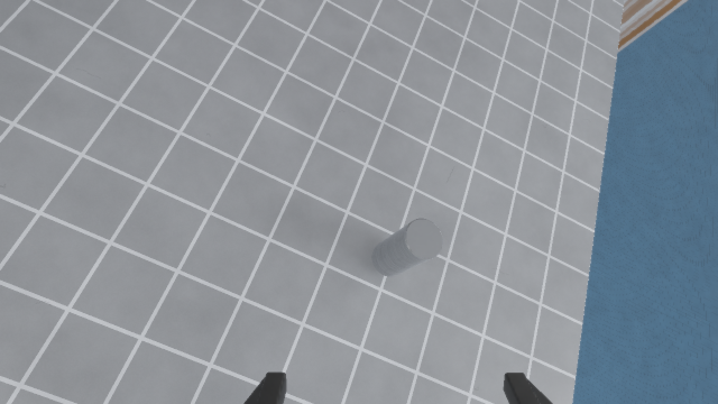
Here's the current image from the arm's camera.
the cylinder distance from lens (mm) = 327
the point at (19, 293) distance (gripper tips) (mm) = 274
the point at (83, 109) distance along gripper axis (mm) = 222
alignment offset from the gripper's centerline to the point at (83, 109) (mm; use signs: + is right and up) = -224, 72
